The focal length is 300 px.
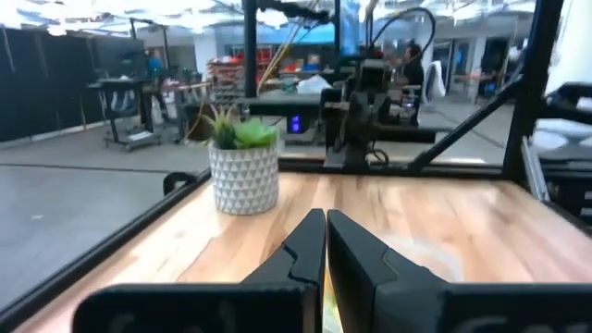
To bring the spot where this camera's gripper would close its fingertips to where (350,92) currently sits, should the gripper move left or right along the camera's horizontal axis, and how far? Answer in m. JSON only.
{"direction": "right", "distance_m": 0.095}

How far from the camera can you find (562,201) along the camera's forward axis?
2.261 feet

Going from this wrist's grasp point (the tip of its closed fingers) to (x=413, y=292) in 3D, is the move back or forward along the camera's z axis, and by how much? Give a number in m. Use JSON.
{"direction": "back", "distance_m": 0.066}

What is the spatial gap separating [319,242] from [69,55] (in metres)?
5.166

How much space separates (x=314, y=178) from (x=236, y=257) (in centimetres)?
36.1

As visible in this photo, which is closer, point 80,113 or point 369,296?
point 369,296

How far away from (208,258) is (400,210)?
0.364 m

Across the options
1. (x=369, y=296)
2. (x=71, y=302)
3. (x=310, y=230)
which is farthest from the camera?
(x=71, y=302)

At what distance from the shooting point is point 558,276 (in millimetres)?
390

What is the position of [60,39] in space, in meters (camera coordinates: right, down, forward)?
(-3.100, -1.694, 3.858)

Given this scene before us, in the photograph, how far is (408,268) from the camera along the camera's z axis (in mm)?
64

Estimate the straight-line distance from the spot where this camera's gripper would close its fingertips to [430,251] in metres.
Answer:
0.398

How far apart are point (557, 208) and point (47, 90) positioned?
5.139m

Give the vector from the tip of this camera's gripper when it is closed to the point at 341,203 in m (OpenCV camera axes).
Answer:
(0.078, 0.052, 0.502)

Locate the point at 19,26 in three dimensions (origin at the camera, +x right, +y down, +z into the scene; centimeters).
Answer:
(-334.9, -171.8, 357.4)

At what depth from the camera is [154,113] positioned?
4.248 meters

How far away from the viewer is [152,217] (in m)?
0.559

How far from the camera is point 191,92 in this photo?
4290mm

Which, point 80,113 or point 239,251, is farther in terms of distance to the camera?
point 80,113

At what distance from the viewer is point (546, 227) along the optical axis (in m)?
0.511

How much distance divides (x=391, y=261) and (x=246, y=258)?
1.294 ft

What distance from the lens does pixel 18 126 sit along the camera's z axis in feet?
12.246

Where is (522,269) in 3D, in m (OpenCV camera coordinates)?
(0.305, 0.137, 0.404)

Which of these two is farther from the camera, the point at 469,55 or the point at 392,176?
the point at 469,55

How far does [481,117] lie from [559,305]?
2.615ft

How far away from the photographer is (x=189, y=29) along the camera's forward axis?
455.3 cm

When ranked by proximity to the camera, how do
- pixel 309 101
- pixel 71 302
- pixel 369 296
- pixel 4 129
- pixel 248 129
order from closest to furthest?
pixel 369 296, pixel 71 302, pixel 248 129, pixel 309 101, pixel 4 129
